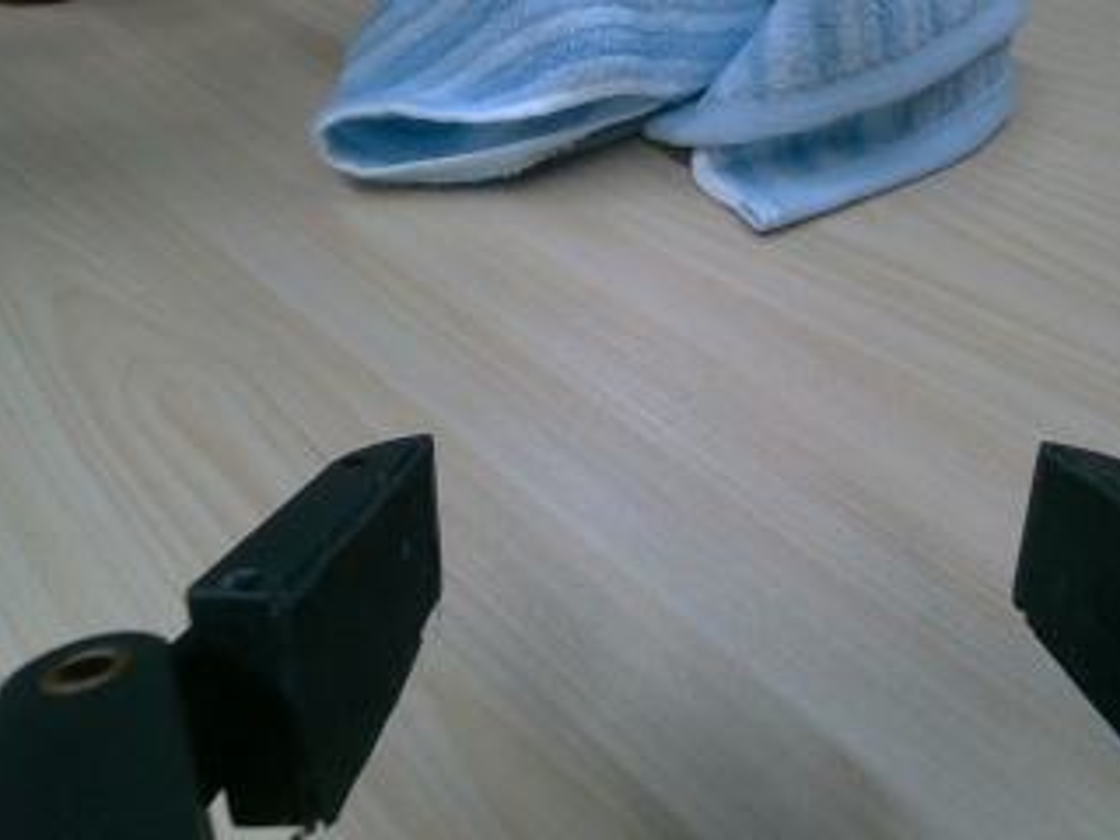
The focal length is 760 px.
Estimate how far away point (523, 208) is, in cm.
22.3
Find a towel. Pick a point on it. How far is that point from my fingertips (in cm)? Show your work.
Where the fingertips would meet: pixel (713, 463), depth ~ 11.2 cm
Towel: pixel (684, 68), depth ~ 21.5 cm
Ahead = object depth - fingertip depth = 21.5 - 11.2 = 10.3 cm
Right of the fingertips ~ 0.0 cm
Down from the fingertips ~ -10.6 cm
Straight-line distance = sqrt(ahead**2 + right**2 + down**2) = sqrt(10.3**2 + 0.0**2 + (-10.6)**2) = 14.8 cm
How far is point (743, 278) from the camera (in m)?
0.204
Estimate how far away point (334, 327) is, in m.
0.191
